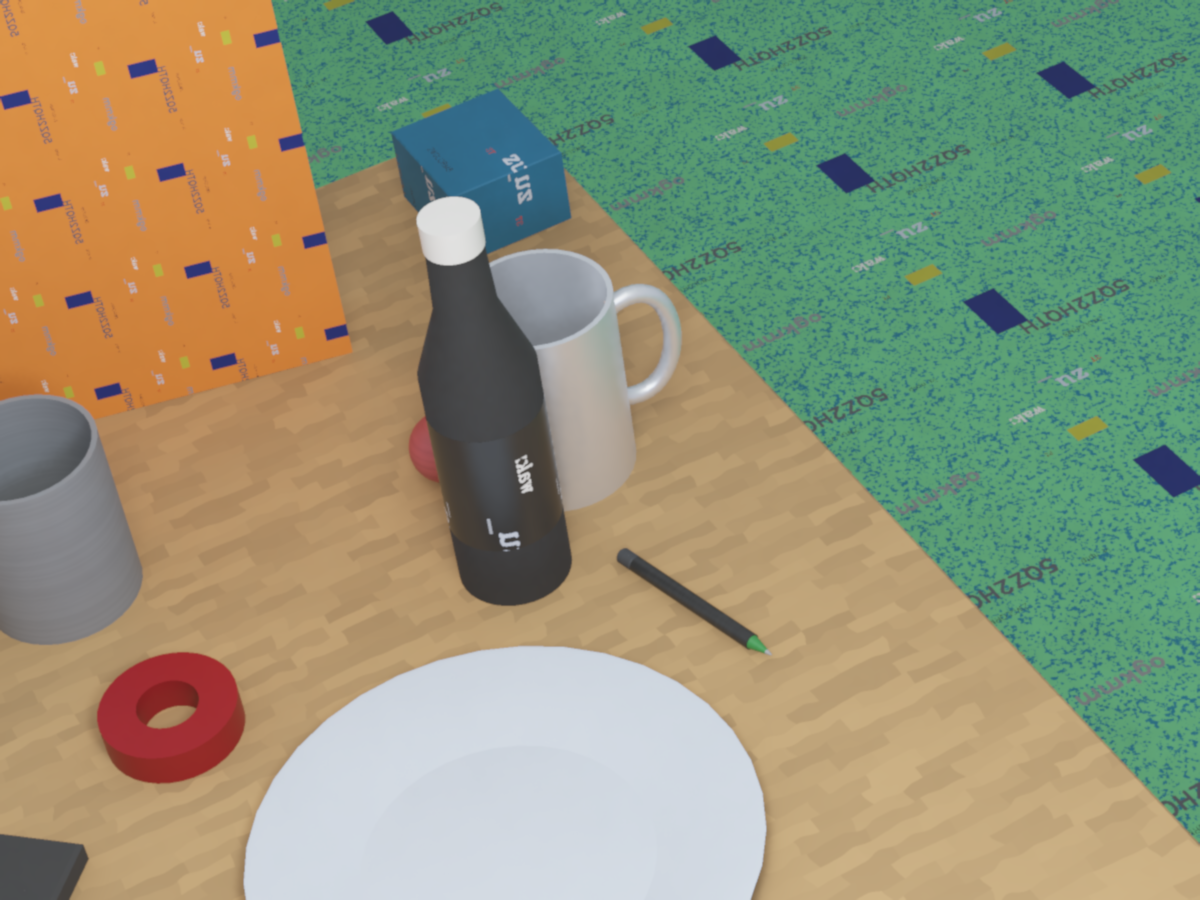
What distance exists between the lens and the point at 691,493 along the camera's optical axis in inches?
56.49

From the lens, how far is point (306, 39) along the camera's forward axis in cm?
312.9

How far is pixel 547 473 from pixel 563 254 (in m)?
0.134

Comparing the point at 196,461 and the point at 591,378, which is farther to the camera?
the point at 196,461

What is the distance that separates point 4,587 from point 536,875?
33.2cm

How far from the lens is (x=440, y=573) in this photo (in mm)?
1412

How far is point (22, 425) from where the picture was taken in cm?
140.9

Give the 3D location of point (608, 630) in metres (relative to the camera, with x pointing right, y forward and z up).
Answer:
(0.004, 1.367, -0.092)

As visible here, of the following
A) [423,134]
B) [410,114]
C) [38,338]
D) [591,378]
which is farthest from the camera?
[410,114]

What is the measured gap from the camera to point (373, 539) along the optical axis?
4.715ft

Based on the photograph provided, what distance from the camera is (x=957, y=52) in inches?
116.42

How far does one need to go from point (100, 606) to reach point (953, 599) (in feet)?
1.450

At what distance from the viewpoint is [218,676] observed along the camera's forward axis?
4.423ft

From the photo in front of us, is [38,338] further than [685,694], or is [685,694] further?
[38,338]

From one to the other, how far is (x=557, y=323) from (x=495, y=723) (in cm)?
24.4

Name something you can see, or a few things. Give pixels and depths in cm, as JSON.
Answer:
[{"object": "box", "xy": [485, 167], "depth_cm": 158.9}]

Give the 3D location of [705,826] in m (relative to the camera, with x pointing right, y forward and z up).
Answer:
(0.049, 1.250, -0.175)

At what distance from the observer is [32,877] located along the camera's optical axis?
1270 mm
